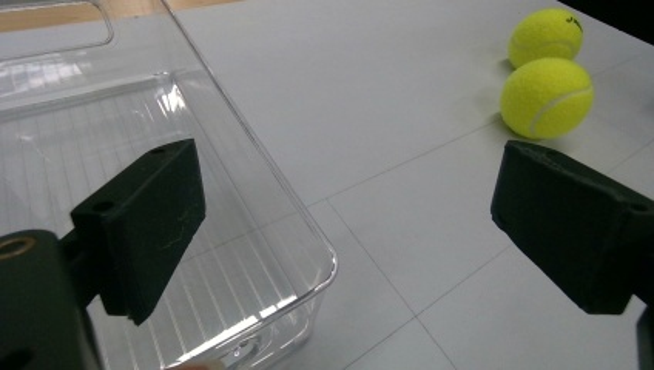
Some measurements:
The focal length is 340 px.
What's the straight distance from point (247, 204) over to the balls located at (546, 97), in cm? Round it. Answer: Roughly 24 cm.
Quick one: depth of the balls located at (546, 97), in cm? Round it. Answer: Roughly 26 cm.
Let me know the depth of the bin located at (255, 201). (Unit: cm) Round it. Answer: Roughly 22 cm.
